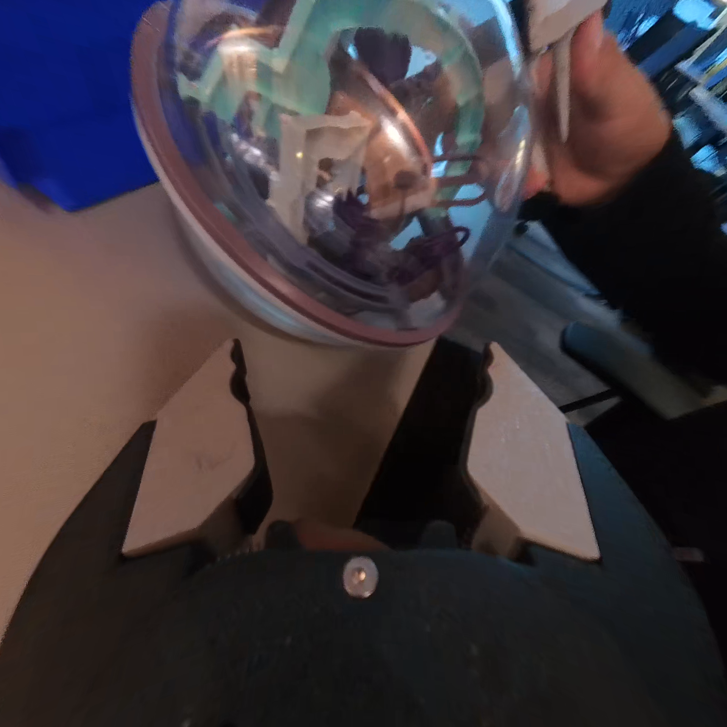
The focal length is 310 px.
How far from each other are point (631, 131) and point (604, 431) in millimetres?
432

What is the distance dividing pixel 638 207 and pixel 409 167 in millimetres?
238

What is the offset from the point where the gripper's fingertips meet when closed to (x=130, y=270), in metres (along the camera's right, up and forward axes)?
(-0.135, 0.039, 0.025)

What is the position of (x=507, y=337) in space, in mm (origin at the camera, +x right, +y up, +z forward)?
(681, 121, 1444)

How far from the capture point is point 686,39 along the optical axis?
130.3cm

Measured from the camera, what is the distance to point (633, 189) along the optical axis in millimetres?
221

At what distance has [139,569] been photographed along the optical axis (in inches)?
2.13

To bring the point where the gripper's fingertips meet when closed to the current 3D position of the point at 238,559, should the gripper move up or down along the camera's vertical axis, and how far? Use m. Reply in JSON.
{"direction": "down", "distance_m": 0.048}

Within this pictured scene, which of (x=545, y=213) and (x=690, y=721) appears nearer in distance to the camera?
(x=690, y=721)

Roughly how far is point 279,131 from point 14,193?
0.659ft

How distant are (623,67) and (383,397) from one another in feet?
0.714

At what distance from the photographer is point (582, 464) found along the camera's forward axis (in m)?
0.073

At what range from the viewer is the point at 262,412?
163 mm

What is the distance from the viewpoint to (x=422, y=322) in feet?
0.385

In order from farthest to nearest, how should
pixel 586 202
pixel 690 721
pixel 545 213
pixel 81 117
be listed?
pixel 545 213 > pixel 586 202 > pixel 81 117 > pixel 690 721

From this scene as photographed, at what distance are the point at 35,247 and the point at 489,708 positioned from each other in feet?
0.839

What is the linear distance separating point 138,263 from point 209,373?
13.0 centimetres

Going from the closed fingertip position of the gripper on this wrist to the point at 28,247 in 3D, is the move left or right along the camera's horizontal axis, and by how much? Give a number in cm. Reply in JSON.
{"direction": "left", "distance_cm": 18.1}

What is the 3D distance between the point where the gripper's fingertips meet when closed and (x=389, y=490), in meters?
0.256

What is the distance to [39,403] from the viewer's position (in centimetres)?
13.3

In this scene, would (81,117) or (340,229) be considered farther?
(81,117)

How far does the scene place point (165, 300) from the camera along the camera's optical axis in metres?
0.175

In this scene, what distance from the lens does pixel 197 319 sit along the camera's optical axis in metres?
0.176

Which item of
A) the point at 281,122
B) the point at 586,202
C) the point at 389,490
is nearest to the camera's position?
the point at 281,122

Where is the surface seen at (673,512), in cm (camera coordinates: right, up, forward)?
(22.1, -10.6, 21.7)

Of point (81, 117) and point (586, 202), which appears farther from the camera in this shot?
point (586, 202)

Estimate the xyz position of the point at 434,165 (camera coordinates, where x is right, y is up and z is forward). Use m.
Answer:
(0.024, 0.067, 0.103)
